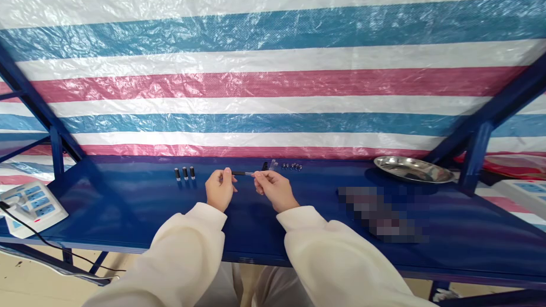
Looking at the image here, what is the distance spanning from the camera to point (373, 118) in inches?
25.84

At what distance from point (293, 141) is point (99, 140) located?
637mm

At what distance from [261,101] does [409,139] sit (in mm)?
441

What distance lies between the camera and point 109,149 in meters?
0.518

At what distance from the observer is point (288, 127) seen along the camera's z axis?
621 mm

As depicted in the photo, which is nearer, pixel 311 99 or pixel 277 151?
pixel 311 99

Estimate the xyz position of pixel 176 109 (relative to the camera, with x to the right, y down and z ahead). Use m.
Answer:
(-0.270, -0.175, 0.502)

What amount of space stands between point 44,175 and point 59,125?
1.513ft

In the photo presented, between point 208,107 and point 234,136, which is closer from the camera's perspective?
point 208,107

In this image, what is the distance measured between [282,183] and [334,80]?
1.182ft

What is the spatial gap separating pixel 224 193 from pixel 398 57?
0.529 meters

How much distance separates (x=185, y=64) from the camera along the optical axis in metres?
0.438

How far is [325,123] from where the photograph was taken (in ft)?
2.085

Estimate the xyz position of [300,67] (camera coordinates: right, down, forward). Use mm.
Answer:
(52, -263, 522)

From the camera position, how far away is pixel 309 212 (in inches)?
14.38

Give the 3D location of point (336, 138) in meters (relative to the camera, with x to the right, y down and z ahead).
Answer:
(0.170, -0.057, 0.669)

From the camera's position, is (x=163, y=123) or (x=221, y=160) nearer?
(x=163, y=123)

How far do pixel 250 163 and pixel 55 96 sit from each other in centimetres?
63.3

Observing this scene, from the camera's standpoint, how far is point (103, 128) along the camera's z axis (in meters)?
0.470

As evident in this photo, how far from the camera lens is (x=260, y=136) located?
602mm

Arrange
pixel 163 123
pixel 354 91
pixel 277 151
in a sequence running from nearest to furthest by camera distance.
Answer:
pixel 163 123, pixel 354 91, pixel 277 151

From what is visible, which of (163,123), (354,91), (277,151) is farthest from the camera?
(277,151)

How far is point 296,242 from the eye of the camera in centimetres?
31.4
